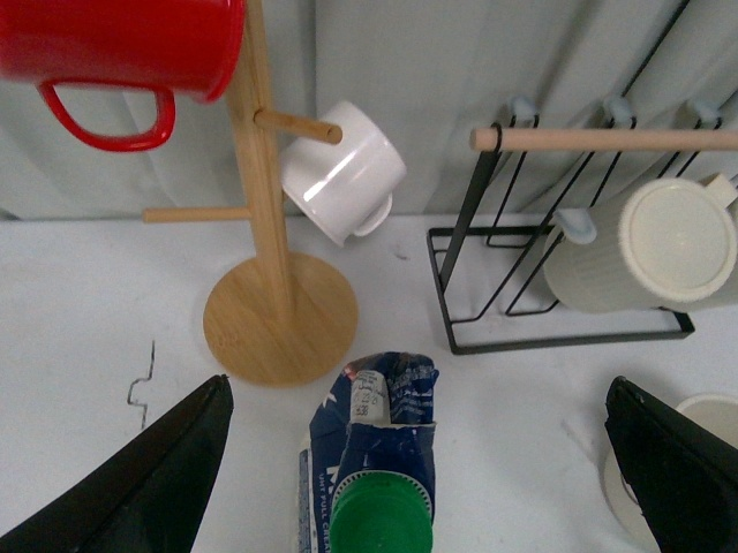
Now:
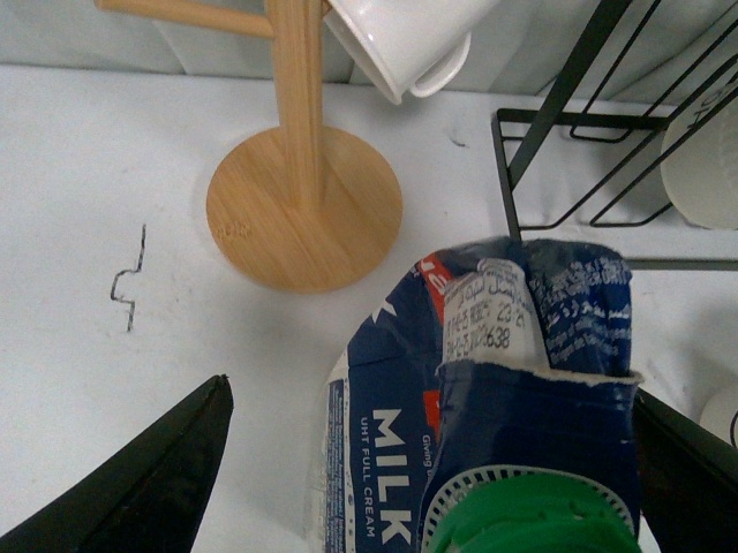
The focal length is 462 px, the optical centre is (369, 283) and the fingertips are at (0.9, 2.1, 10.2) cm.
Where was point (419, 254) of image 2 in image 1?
[370, 349]
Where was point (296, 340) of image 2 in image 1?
[276, 424]
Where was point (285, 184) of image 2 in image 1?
[264, 302]
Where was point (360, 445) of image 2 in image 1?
[319, 493]
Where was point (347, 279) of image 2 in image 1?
[315, 373]
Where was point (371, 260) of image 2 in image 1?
[334, 357]
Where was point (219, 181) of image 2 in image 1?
[213, 302]
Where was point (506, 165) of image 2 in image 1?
[438, 272]
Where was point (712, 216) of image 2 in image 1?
[581, 306]
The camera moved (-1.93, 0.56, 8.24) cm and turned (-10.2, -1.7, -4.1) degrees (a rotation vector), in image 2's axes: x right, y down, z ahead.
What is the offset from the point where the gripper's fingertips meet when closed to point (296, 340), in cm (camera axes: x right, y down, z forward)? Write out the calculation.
In image 1: (276, 424)
Lens distortion: small
Without the rotation = (276, 424) rotated by (10.2, 1.7, 4.1) degrees = (287, 331)
Shift in x = 287 - 296 = -9 px, too small to triangulate
Estimated depth: about 27.4 cm
Right of the camera = (x - centre x) * depth / focal length = (296 - 369) * 27.4 / 462 = -4.3 cm
Down from the camera = (y - centre y) * depth / focal length = (340 - 283) * 27.4 / 462 = 3.4 cm
Offset = (right, down, depth) - fingertips = (-4.3, 3.4, 27.4) - (0.9, 2.1, 10.2) = (-5.2, 1.3, 17.2) cm
Would the fingertips close on that exact spot? no
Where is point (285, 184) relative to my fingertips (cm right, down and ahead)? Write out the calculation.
In image 1: (264, 302)
Lens distortion: small
Without the rotation = (264, 302) rotated by (10.2, 1.7, 4.1) degrees = (279, 212)
Shift in y = 212 - 184 = 28 px
Pixels from centre = 212 - 283 = -71 px
Depth = (focal length * move down - pixels from centre * move ahead) / shift = (462 * 0.56 - (-71) * 8.24) / 28 = (258.72 - (-585.04)) / 28 = 843.76 / 28 = 30.1 cm
Right of the camera = (x - centre x) * depth / focal length = (285 - 369) * 30.1 / 462 = -5.5 cm
Down from the camera = (y - centre y) * depth / focal length = (184 - 283) * 30.1 / 462 = -6.5 cm
Offset = (right, down, depth) - fingertips = (-5.5, -6.5, 30.1) - (0.9, 2.1, 10.2) = (-6.4, -8.6, 19.9) cm
Would the fingertips close on that exact spot? no
